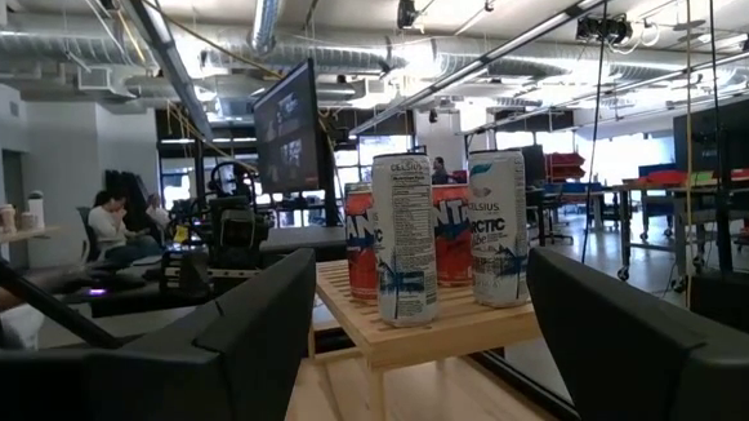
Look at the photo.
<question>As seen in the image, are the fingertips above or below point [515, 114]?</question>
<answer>below</answer>
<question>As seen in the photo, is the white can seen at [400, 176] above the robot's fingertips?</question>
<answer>yes</answer>
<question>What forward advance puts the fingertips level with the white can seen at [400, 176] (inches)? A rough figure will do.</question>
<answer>about 10 inches</answer>
